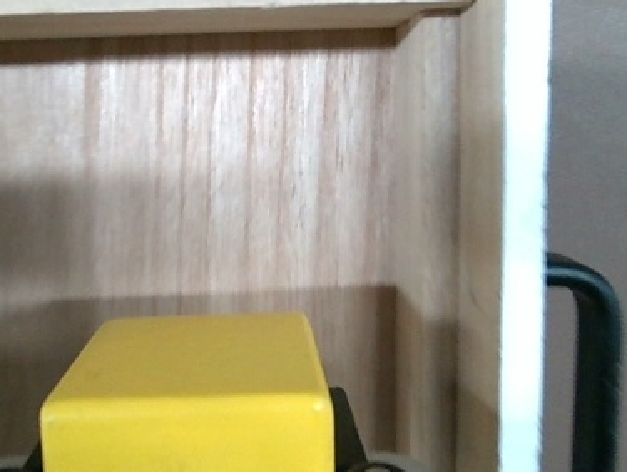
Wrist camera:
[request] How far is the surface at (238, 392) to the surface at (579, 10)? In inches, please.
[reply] 10.6 in
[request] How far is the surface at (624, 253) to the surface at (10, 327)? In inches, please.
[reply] 10.9 in
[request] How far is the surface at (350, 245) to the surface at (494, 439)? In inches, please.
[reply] 2.8 in
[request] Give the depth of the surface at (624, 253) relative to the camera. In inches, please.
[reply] 12.9 in
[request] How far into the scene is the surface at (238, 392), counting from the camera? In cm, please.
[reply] 11.5 cm
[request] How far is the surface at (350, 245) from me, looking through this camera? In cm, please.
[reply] 19.8 cm
